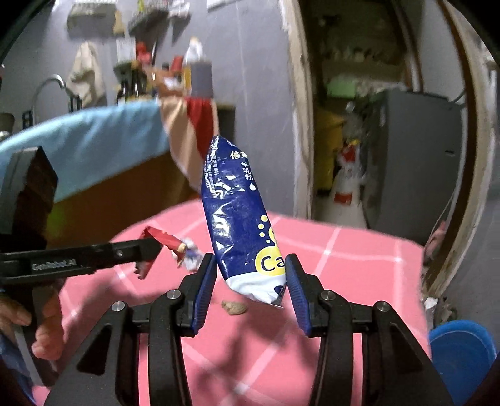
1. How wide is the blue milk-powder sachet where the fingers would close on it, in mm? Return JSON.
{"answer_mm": 42}
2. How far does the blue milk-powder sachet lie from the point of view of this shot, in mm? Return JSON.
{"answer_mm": 117}
